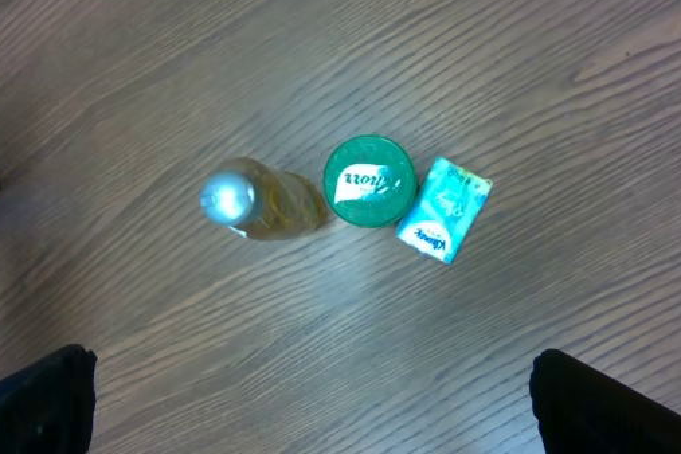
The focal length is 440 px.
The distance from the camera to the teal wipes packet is 352 millimeters.
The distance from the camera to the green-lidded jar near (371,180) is 299 millimeters.
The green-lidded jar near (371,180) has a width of 63 millimeters.
